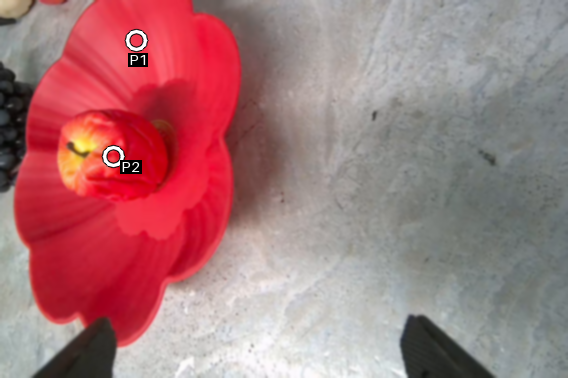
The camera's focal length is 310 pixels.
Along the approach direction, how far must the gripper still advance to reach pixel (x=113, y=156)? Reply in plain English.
Close to 127 mm.
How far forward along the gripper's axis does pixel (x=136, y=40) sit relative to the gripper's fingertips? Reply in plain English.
Roughly 232 mm ahead of the tips.
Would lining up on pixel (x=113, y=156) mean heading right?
No
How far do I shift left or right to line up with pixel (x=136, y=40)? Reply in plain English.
From here, 107 mm left.
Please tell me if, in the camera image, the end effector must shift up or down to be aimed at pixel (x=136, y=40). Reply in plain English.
Go up to aim at pixel (x=136, y=40).
